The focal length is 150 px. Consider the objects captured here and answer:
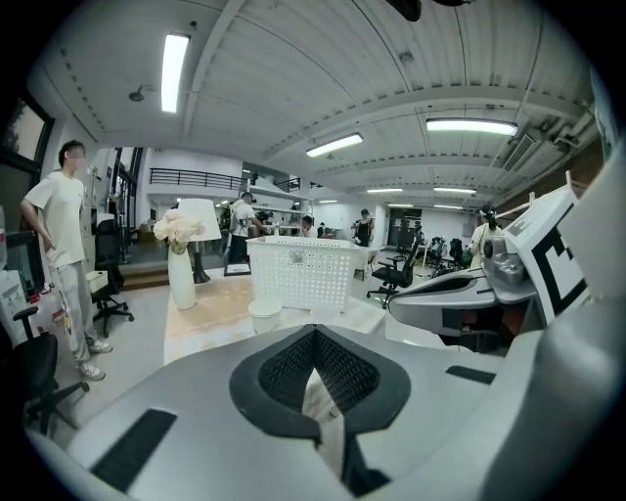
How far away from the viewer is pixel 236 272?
2.341 feet

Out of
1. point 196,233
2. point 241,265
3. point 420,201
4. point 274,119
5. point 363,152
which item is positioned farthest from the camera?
point 420,201

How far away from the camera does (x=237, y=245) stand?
2.20m

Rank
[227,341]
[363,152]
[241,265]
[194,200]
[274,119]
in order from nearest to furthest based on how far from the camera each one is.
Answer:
1. [227,341]
2. [194,200]
3. [241,265]
4. [274,119]
5. [363,152]

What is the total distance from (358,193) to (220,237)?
511.5 cm

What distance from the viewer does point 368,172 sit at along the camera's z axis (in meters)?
3.94

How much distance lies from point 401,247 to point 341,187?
10.066 feet

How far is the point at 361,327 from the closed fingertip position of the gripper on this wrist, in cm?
34.5

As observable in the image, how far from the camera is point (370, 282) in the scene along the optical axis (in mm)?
2910

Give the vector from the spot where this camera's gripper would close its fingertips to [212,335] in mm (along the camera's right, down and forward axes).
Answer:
(-251, 146, 183)

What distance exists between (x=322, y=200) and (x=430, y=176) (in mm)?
3626

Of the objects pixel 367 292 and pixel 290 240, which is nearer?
pixel 290 240

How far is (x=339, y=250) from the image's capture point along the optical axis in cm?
40.3

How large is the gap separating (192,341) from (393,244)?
19.228 feet

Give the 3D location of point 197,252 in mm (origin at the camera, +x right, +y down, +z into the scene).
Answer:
(-515, -2, 562)

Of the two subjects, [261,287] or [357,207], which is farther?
[357,207]

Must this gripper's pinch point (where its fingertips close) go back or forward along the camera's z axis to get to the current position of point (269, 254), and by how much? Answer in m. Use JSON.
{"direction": "forward", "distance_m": 0.309}

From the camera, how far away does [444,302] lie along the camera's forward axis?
9.1 centimetres

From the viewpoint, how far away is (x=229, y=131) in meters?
2.19

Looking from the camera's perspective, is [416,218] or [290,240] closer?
[290,240]

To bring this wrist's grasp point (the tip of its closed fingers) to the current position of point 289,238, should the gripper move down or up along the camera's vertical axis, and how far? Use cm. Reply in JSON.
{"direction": "up", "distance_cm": 12.1}

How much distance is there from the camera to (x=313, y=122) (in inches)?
81.61

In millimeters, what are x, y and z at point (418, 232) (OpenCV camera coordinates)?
(1529, -305, 1873)

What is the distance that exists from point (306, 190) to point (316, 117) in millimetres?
2462

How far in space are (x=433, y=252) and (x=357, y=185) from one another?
3.62 meters

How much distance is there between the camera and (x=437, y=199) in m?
4.33

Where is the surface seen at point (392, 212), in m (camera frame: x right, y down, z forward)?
(2.971, -1.508, 5.007)
